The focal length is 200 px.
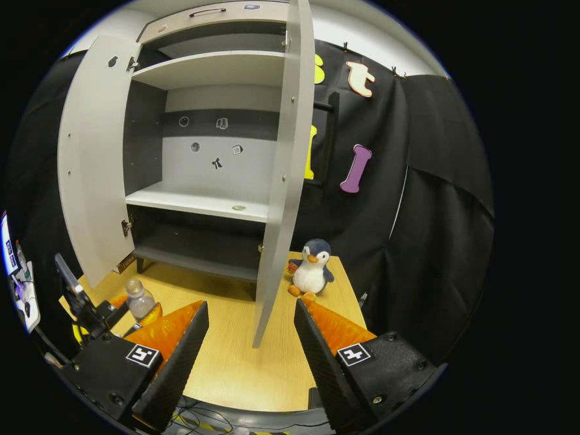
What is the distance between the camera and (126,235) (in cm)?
46.4

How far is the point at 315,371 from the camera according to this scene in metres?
0.077

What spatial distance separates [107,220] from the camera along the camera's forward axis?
0.370m

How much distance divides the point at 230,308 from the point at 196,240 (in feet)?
0.977

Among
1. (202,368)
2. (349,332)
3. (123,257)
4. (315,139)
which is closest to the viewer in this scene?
(349,332)

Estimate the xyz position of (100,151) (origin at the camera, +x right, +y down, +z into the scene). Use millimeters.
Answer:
(-459, -222, 282)

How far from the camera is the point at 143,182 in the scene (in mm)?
526

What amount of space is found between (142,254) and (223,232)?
32.3 centimetres

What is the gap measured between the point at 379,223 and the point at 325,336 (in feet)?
3.467

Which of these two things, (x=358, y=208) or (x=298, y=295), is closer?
(x=298, y=295)

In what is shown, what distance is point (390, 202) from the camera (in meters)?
0.981

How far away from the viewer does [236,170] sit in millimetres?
622

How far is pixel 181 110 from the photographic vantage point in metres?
0.516

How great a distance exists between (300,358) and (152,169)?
2.783 ft

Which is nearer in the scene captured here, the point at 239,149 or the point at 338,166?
the point at 239,149

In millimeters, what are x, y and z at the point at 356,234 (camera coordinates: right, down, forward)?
(381, 94, 1050)

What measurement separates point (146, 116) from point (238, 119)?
317mm

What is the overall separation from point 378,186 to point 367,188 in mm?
77

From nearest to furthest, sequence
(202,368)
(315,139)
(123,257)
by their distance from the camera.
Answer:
(202,368) → (123,257) → (315,139)

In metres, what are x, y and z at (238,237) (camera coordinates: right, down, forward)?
(-0.188, 0.082, 0.708)

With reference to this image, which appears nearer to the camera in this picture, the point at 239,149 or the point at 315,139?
the point at 239,149

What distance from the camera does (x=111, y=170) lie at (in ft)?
1.156

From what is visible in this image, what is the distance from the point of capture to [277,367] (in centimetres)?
35.1
